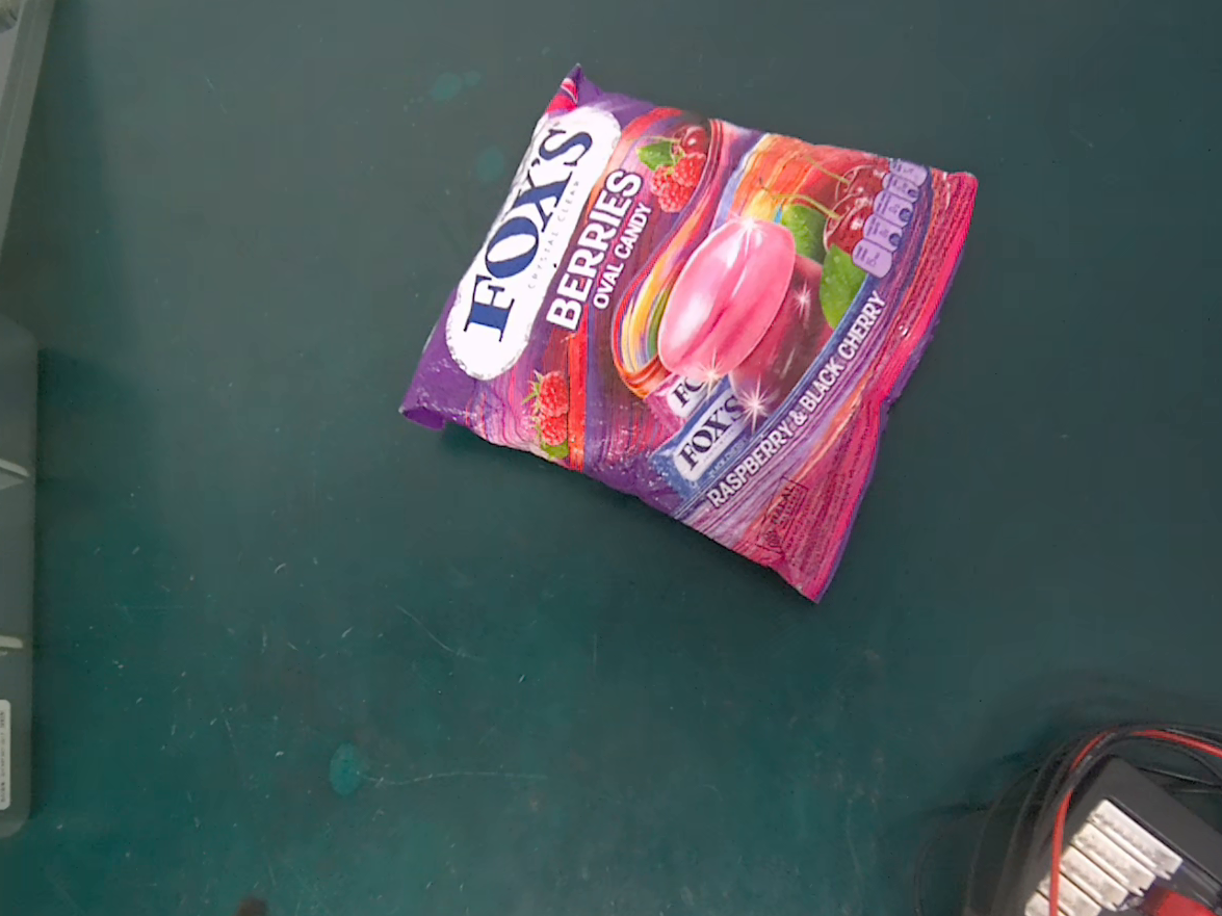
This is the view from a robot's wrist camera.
how wide would u say the candy bag is
Give it in inches. Return JSON. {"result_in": 5.6}
distance from camera to the candy bag? Give it in inches. Return JSON. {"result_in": 8.3}
